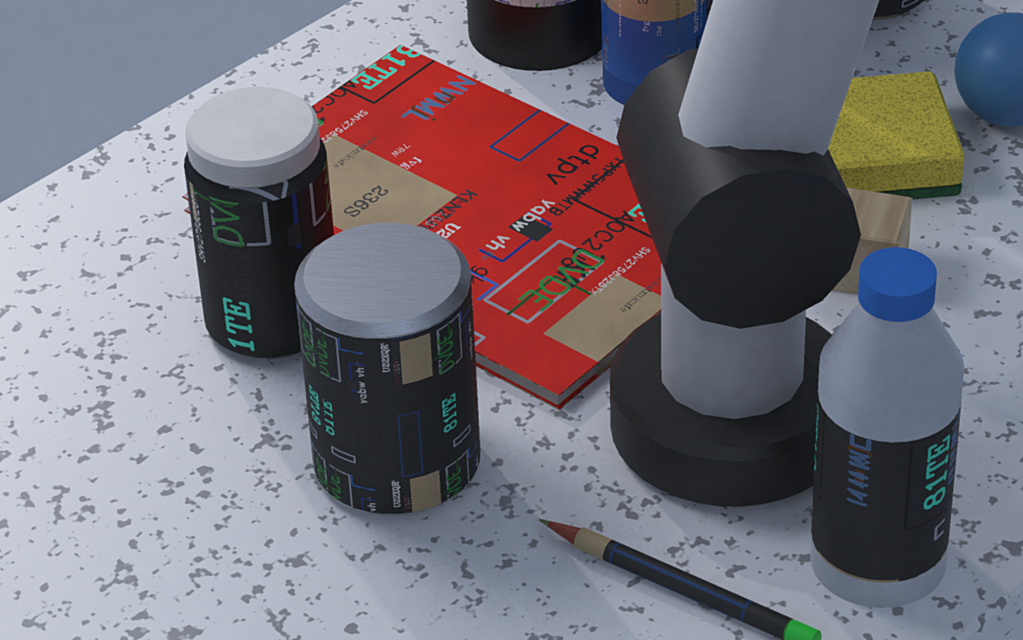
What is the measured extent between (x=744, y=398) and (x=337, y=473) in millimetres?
178

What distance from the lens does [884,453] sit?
116.0 centimetres

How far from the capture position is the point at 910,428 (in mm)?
1151

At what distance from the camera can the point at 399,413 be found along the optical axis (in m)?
1.224

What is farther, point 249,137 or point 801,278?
point 249,137

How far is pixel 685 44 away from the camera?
4.804ft

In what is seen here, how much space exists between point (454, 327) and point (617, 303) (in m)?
0.162

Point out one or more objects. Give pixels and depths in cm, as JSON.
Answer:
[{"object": "bottle", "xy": [886, 438], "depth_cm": 115.5}, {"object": "can", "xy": [389, 367], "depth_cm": 120.7}]

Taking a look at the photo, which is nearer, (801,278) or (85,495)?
(801,278)

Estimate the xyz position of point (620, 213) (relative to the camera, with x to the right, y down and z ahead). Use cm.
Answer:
(5.3, -5.1, 140.8)

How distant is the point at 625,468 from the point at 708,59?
21.1 centimetres

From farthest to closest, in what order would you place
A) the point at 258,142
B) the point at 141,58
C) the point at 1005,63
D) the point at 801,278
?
the point at 141,58, the point at 1005,63, the point at 258,142, the point at 801,278

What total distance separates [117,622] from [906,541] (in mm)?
330

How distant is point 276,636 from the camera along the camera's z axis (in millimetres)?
1215

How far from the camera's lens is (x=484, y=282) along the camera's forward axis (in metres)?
1.372

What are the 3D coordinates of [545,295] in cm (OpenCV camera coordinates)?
(1.6, -1.1, 136.3)

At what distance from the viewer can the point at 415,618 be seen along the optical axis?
1221 millimetres

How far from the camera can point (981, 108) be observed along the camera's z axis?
4.737 feet
